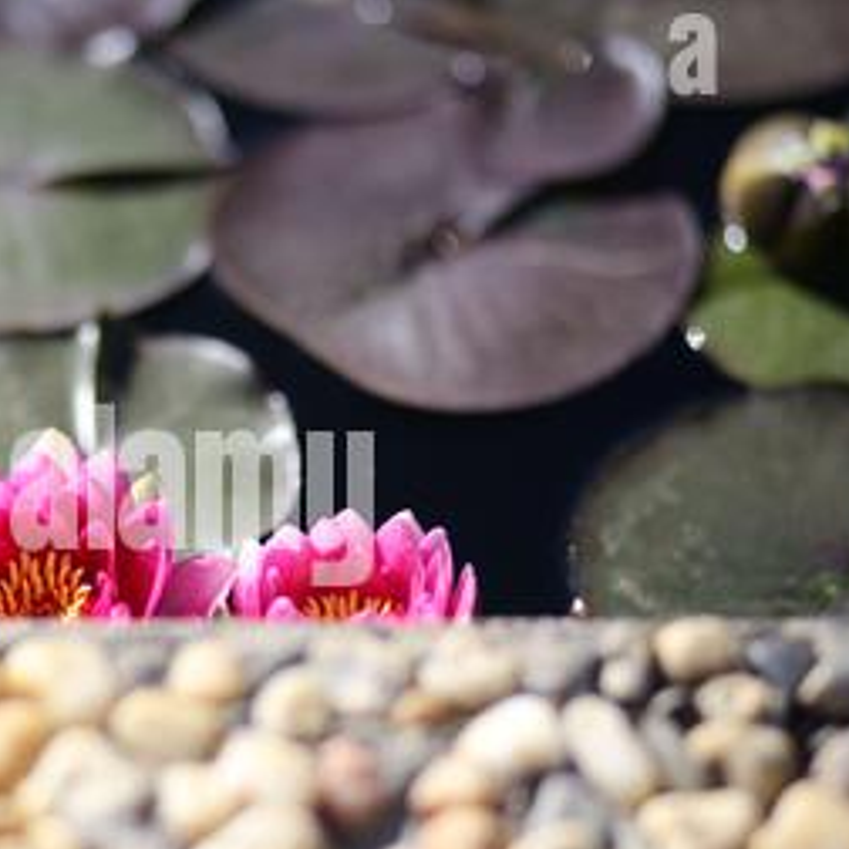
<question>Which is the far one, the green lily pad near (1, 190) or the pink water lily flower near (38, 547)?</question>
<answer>The green lily pad.</answer>
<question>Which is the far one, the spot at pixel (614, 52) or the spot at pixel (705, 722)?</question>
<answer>The spot at pixel (614, 52).</answer>
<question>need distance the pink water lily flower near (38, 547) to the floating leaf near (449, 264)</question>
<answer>32.5 cm.</answer>
